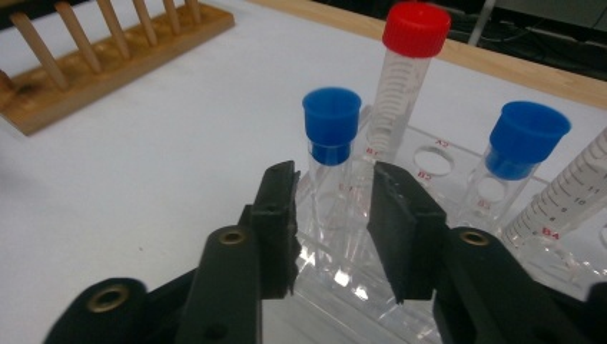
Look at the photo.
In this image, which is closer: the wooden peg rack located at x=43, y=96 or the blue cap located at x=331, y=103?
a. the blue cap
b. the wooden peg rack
a
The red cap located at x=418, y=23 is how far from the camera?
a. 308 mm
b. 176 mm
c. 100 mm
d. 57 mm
c
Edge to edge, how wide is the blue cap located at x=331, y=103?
14 mm
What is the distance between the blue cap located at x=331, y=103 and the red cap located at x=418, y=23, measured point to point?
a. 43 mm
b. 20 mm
a
